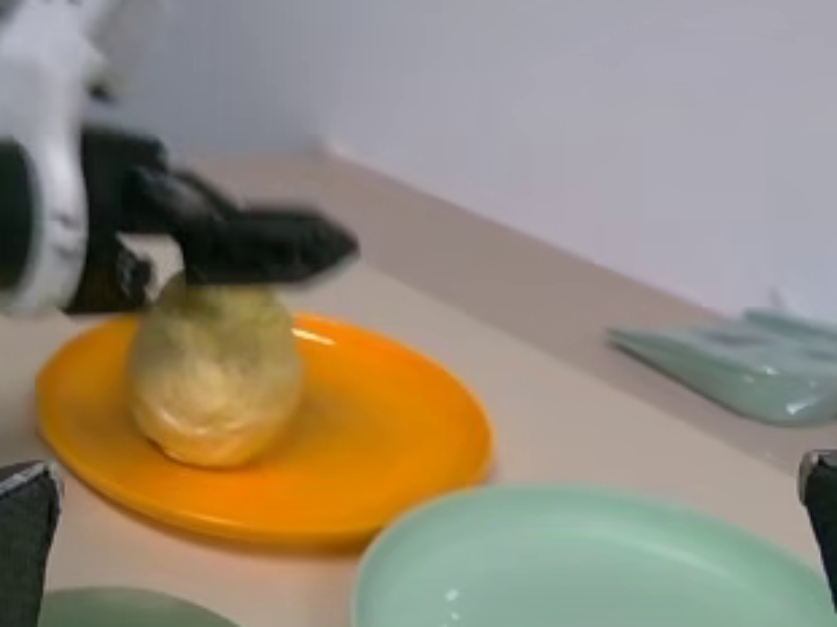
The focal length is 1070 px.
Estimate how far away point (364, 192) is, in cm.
86.9
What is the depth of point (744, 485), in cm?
50.5
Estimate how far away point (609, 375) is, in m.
0.60
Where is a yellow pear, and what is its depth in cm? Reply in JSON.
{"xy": [216, 372], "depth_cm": 40.6}
